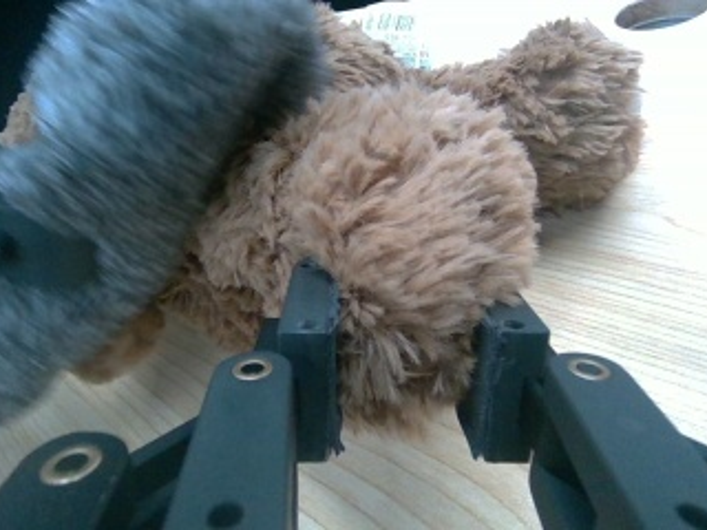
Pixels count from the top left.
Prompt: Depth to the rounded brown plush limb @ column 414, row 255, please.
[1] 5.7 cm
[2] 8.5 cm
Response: 2

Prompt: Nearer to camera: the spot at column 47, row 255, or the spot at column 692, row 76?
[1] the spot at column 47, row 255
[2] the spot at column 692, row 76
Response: 1

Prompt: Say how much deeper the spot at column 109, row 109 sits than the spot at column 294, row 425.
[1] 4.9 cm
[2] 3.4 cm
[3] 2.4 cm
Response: 1

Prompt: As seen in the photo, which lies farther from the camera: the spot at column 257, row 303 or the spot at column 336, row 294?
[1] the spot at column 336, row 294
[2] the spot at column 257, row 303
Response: 2

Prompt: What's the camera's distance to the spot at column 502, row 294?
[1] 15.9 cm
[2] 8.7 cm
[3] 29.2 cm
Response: 2

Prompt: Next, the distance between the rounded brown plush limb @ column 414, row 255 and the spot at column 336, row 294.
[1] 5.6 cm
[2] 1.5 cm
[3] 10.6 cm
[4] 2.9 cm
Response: 2

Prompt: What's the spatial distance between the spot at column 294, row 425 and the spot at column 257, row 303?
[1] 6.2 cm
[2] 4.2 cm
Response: 1

